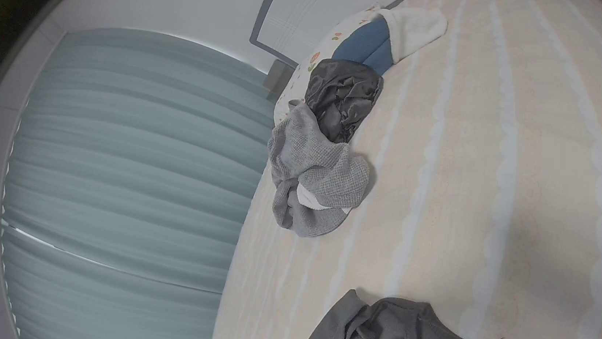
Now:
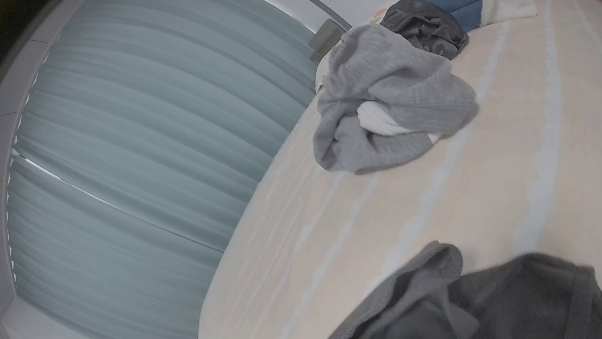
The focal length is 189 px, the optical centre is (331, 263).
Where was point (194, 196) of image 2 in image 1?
[185, 247]
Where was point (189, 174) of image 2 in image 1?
[177, 227]
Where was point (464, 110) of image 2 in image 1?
[359, 189]
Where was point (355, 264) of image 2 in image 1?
[310, 306]
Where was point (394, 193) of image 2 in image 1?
[327, 255]
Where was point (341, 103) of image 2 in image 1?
[285, 181]
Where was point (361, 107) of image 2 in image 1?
[298, 188]
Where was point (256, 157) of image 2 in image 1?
[235, 201]
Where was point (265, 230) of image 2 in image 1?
[253, 277]
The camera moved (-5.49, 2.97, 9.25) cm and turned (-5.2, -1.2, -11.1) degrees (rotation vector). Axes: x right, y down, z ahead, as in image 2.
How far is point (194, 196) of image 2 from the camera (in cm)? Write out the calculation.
Same point in image 1: (185, 247)
Lens distortion: too large to triangulate
Estimated depth ≈ 105.9 cm
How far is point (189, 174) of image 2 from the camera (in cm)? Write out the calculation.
Same point in image 1: (177, 227)
Lens distortion: too large to triangulate
Estimated depth ≈ 97.6 cm
